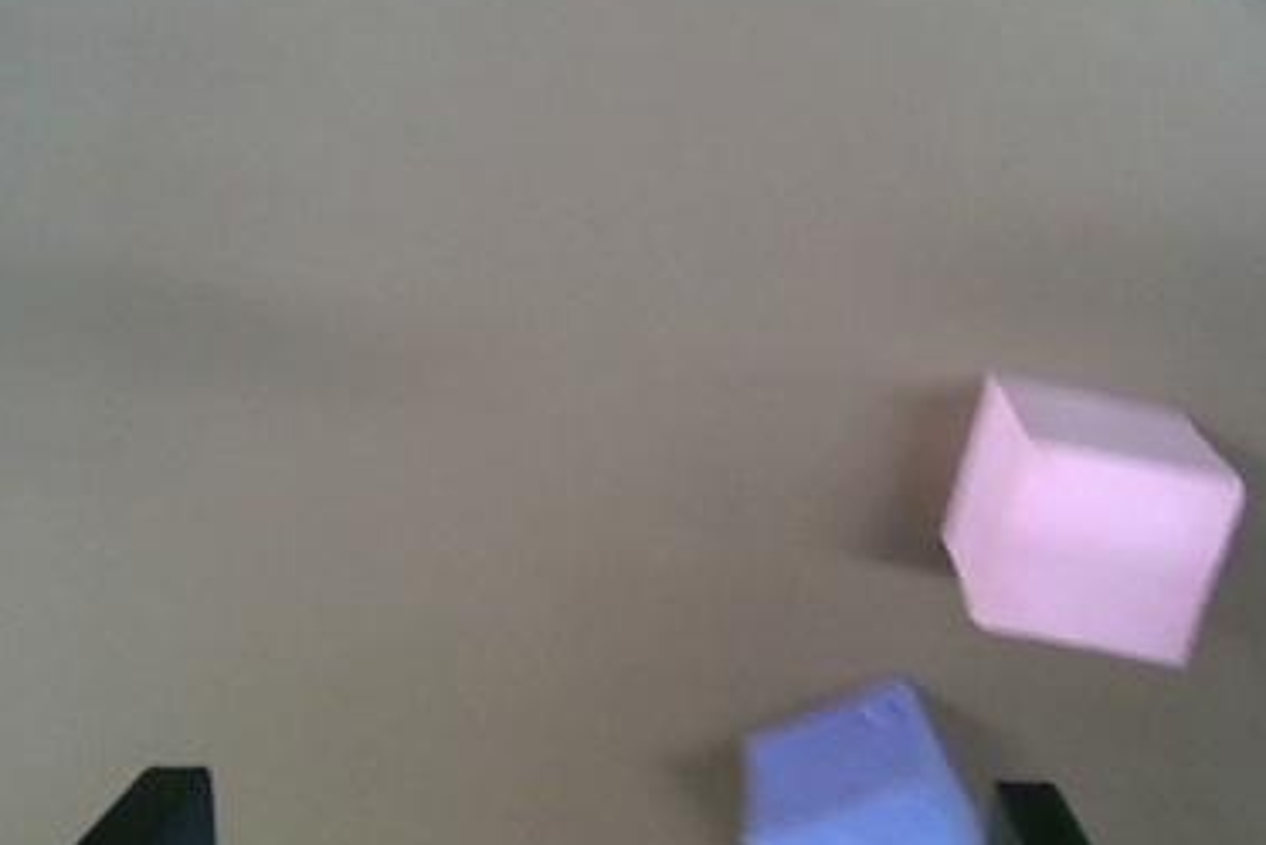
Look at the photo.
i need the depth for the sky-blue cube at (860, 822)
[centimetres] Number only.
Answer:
40.7
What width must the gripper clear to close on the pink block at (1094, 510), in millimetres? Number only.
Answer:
84
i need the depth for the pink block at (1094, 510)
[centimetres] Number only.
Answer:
37.4
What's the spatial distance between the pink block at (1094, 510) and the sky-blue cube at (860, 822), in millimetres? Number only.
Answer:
123
